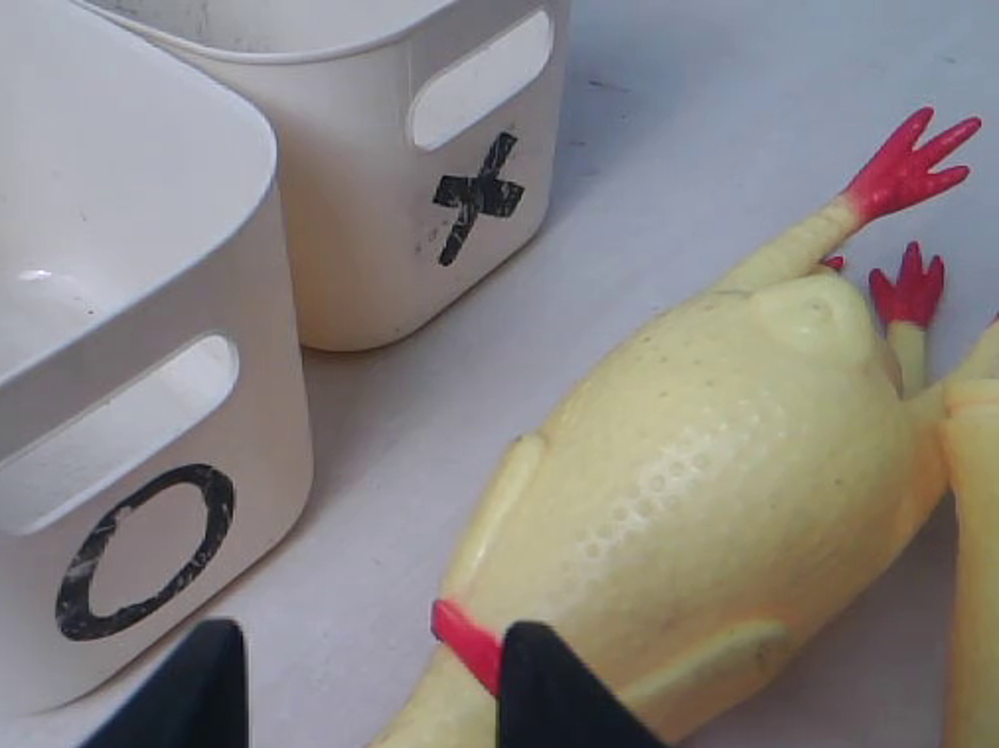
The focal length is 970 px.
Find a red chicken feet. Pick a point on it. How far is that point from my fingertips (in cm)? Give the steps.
Where the fingertips would meet: pixel (378, 689), depth ≈ 12.0 cm
Red chicken feet: pixel (901, 178), depth ≈ 29.8 cm
Forward = object depth − fingertip depth = 29.8 − 12.0 = 17.8 cm
Right of the fingertips ≈ 16.1 cm
Down from the fingertips ≈ -10.8 cm
Straight-line distance = √(forward² + right² + down²) = √(17.8² + 16.1² + (-10.8)²) = 26.3 cm
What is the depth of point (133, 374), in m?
0.243
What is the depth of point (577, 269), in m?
0.441
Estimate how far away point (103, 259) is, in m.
0.447
